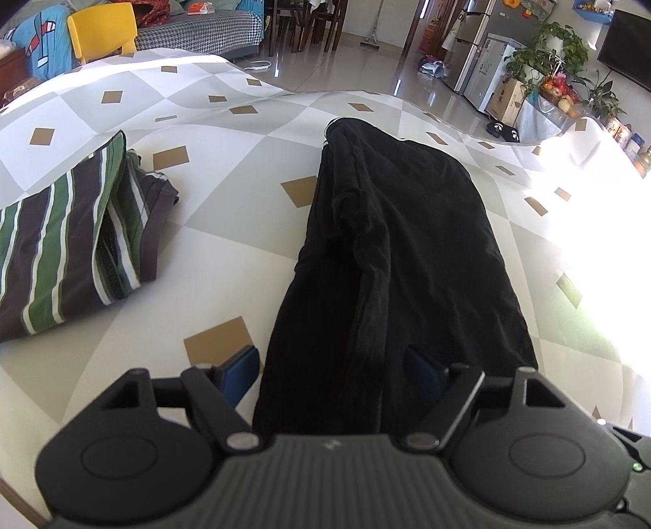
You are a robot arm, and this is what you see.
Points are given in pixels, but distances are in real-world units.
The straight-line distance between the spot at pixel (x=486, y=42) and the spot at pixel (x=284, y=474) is 3113 millimeters.
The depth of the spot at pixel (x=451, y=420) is 65 millimeters.
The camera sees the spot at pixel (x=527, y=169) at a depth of 631 millimeters.
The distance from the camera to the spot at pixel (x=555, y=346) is 240 millimeters.
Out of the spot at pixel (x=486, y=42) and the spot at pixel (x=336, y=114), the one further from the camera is the spot at pixel (x=486, y=42).
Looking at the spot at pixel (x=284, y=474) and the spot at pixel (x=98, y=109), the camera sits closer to the spot at pixel (x=284, y=474).
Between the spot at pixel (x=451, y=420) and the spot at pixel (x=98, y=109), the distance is 696 millimeters.
